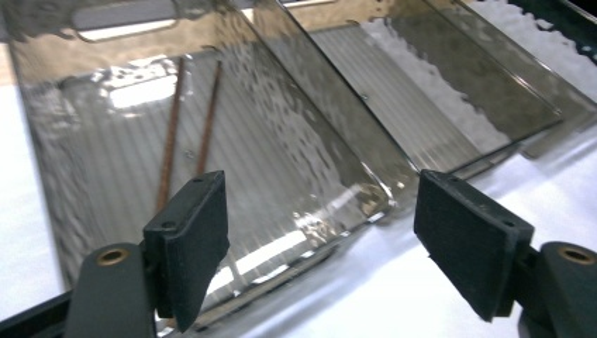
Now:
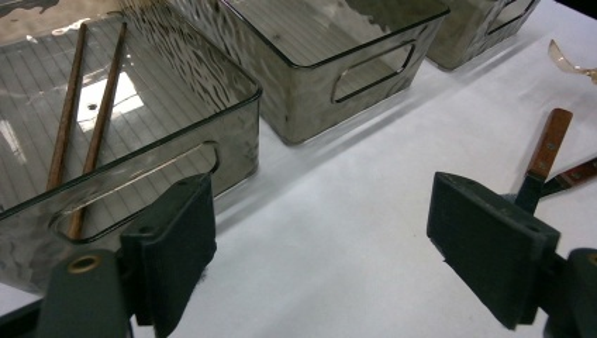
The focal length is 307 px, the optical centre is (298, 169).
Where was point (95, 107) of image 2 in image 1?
[191, 155]
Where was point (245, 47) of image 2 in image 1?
[357, 128]
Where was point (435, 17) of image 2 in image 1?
[549, 126]
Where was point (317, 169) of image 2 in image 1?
[403, 256]
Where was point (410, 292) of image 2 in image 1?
out of view
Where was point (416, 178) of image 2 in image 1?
hidden
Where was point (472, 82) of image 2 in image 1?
[555, 175]
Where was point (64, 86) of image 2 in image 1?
[162, 125]
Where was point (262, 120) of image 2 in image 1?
hidden
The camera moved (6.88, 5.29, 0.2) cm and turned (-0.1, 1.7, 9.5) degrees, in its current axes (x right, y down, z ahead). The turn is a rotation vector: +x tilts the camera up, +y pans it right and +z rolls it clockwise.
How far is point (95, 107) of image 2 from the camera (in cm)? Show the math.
Same point in image 1: (191, 155)
Lens distortion: small
Corrected for the turn = (191, 155) rotated by (0.1, -1.7, -9.5) degrees = (180, 173)
Disparity in x = 180 - 95 = 85 px
Pixels from centre = 180 - 298 = -118 px
Depth = (focal length × move right - pixels from centre × move ahead) / disparity = (307 × 6.88 - (-118) × 0.2) / 85 = (2112.16 - (-23.6)) / 85 = 2135.76 / 85 = 25.1 cm
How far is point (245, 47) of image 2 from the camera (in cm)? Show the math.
Same point in image 1: (357, 128)
Lens distortion: small
Corrected for the turn = (357, 128) rotated by (0.1, -1.7, -9.5) degrees = (340, 119)
Disparity in x = 340 - 245 = 95 px
Pixels from centre = 340 - 298 = 42 px
Depth = (focal length × move right - pixels from centre × move ahead) / disparity = (307 × 6.88 - 42 × 0.2) / 95 = (2112.16 - 8.4) / 95 = 2103.76 / 95 = 22.1 cm
